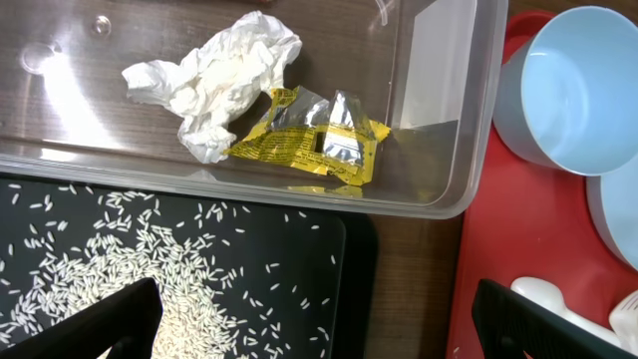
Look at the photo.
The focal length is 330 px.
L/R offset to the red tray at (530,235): 0.181 m to the right
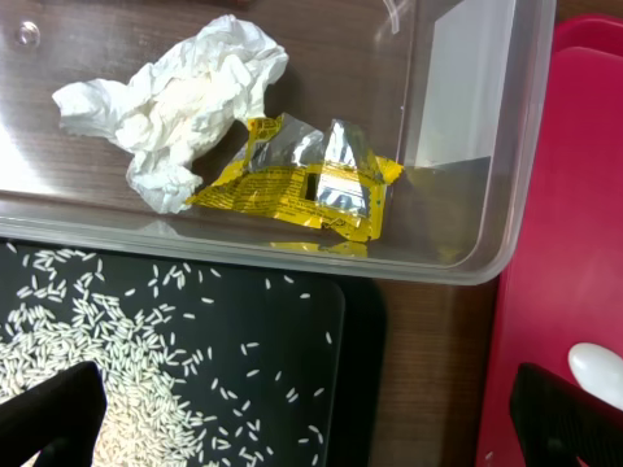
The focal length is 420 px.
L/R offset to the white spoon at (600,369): 0.189 m to the right
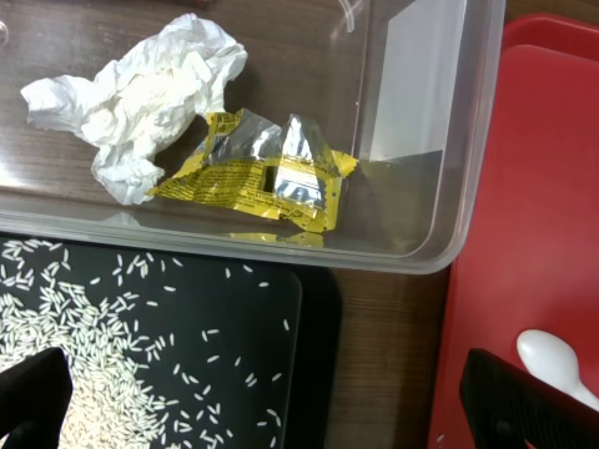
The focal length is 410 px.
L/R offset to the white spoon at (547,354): 0.188 m to the right
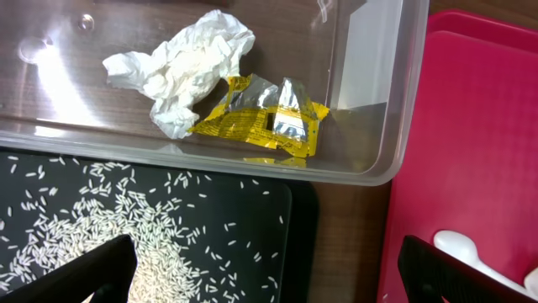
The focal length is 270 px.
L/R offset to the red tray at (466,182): 0.204 m to the right
